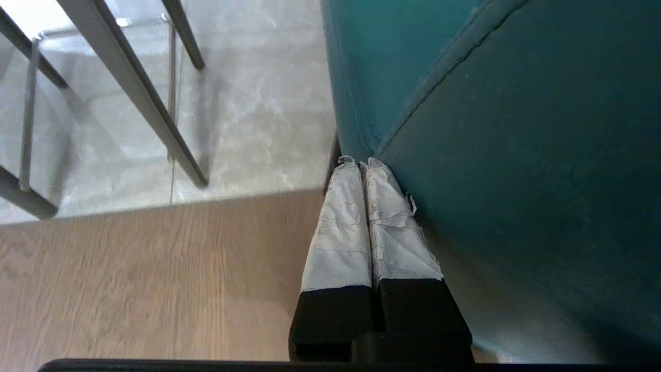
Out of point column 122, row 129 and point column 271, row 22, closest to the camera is point column 122, row 129.
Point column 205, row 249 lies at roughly 764 millimeters from the camera.
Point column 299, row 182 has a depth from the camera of 854 millimeters.
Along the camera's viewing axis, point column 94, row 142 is 879 millimeters out.
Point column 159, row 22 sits 1098 millimeters from the camera.
